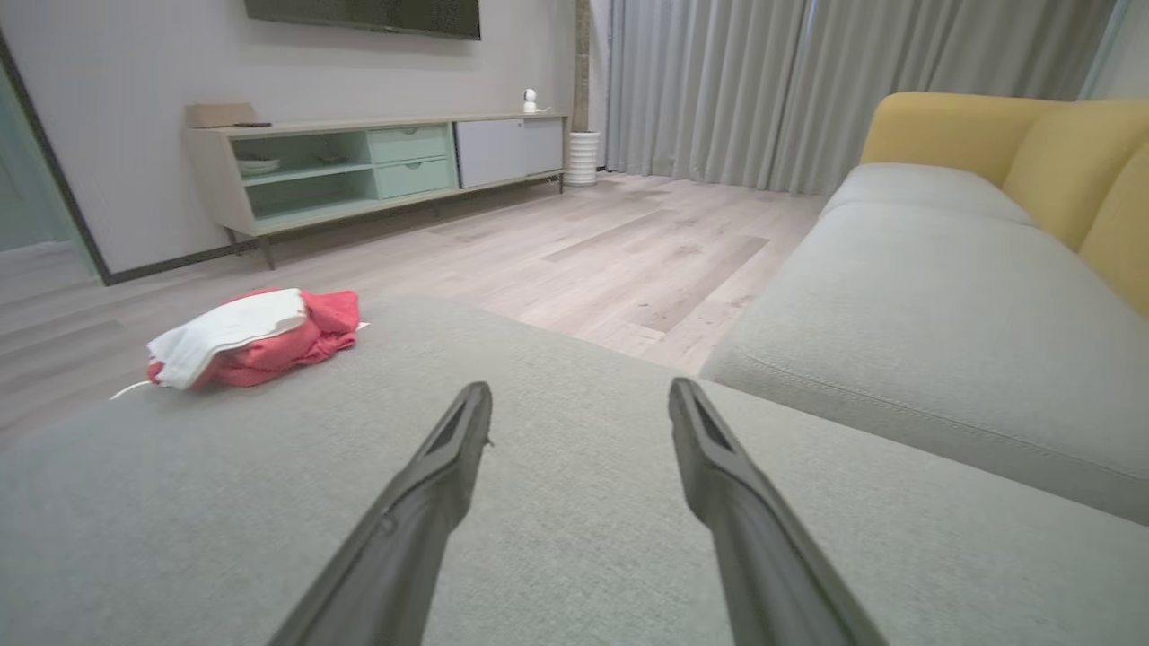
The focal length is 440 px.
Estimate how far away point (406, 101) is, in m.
2.308
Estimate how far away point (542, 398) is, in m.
0.369
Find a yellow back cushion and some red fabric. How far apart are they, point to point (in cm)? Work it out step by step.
Yellow back cushion: pixel (1047, 176), depth ~ 134.7 cm
Red fabric: pixel (245, 366), depth ~ 38.5 cm
Difference across the image ~ 191.9 cm
Depth difference = 134.7 - 38.5 = 96.2 cm
Distance = sqrt(difference across the image**2 + depth difference**2) = sqrt(191.9**2 + 96.2**2) = 214.7 cm
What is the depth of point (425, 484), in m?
0.077
